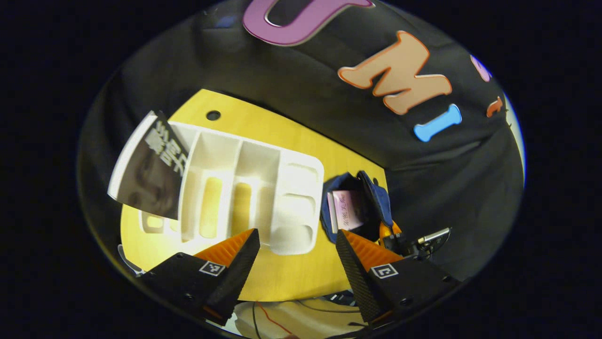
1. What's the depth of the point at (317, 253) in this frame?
44.8cm
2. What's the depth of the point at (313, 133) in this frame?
68.3cm
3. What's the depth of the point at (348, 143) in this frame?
72.6cm
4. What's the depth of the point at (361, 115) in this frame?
50.3cm
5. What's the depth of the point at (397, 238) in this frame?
34.5cm
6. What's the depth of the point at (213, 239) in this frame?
30.7cm
